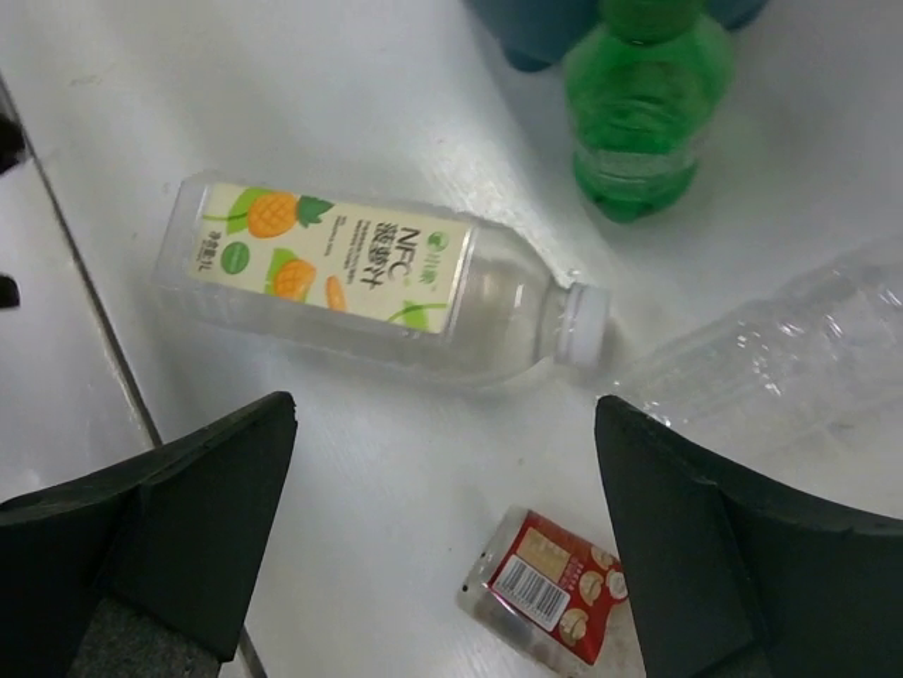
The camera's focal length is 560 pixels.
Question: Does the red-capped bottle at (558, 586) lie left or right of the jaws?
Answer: Right

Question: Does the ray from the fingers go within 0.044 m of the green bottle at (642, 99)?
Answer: No

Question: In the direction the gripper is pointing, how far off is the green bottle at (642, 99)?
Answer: ~0.108 m

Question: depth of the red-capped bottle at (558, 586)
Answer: ~0.244 m

